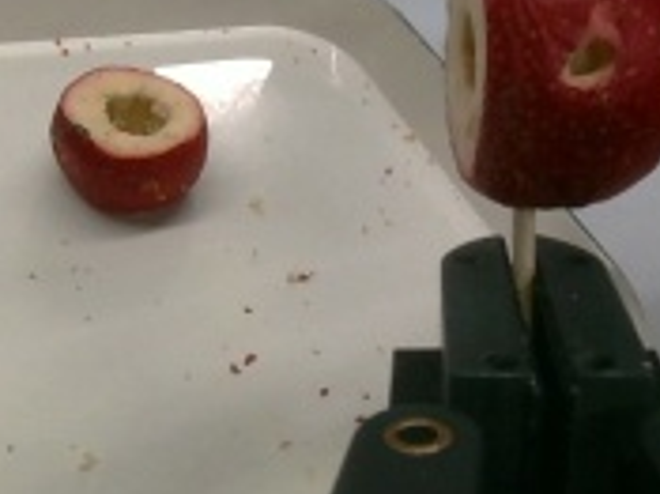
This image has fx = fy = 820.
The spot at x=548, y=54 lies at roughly 6.8 cm from the camera.
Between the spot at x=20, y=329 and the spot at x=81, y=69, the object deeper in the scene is the spot at x=81, y=69.
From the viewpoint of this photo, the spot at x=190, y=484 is 13.9 cm away.
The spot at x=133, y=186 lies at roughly 16.4 cm from the camera.
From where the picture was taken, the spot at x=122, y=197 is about 16.6 cm away.
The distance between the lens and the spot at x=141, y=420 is 14.5 cm.
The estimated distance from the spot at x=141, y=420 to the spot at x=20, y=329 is 2.7 cm.
